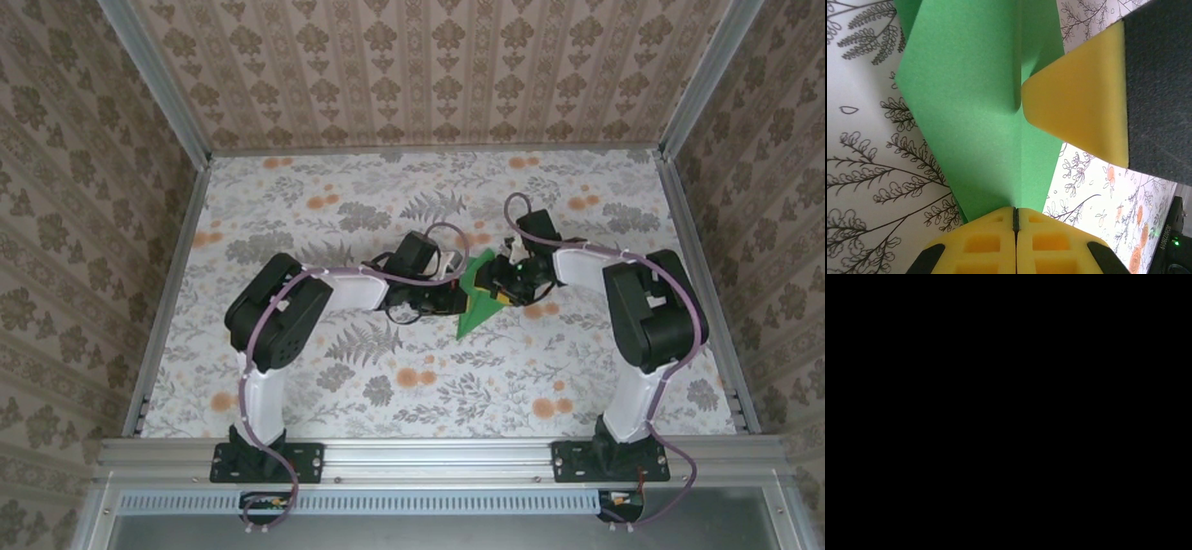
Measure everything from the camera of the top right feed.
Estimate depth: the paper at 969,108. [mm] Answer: about 82 mm
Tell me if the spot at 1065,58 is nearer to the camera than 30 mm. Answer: nope
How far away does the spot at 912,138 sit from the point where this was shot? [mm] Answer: about 78 mm
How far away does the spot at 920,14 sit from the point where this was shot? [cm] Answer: about 7.3 cm
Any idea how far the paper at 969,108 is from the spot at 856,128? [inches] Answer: about 1.4 in
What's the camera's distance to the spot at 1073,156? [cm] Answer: about 15.3 cm
